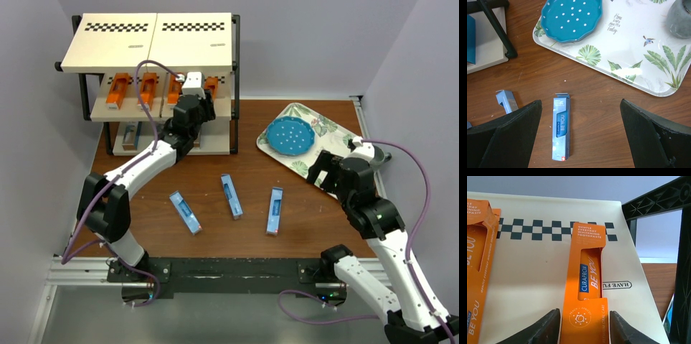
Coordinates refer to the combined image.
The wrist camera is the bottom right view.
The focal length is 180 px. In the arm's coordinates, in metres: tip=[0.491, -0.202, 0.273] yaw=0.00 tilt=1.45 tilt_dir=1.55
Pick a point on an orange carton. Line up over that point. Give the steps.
Orange carton: pixel (584, 325)
Where the gripper would land: (584, 315)
Offset right in the picture: about -0.001 m
Offset up in the picture: about -0.013 m
Picture right, in the arm's axes = (cos(yaw), sin(yaw)) = (cos(0.00), sin(0.00)) = (1.000, 0.000)
Picture up, in the arm's axes = (-sin(yaw), cos(yaw)) = (0.000, 1.000)
Move = offset right * picture right + offset up * picture up = -0.001 * (1.000, 0.000) + (-0.013) * (0.000, 1.000) = (-0.001, -0.013) m
New position = tip + move = (0.491, -0.202) + (-0.001, -0.013) = (0.490, -0.215) m
Length of the move = sqrt((-0.001)^2 + (-0.013)^2) = 0.013 m
Lined up to begin with (within 0.02 m)? 0.013 < 0.02, so yes
